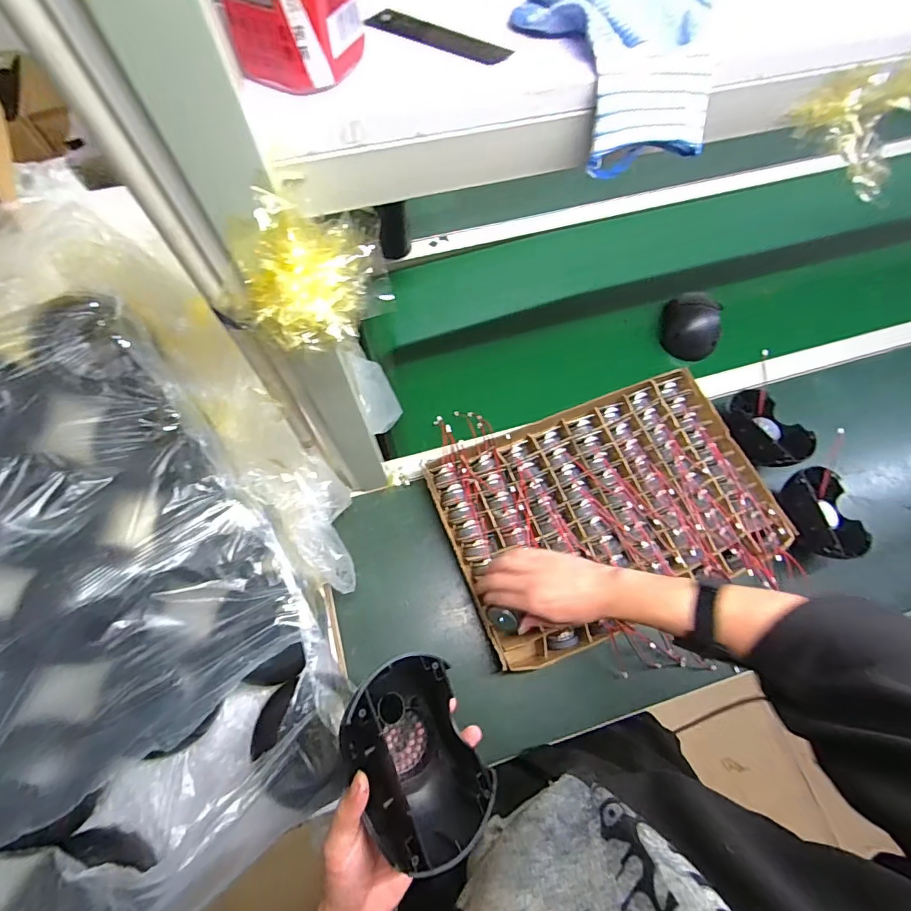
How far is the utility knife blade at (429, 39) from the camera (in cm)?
29.2
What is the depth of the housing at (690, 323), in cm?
79.0
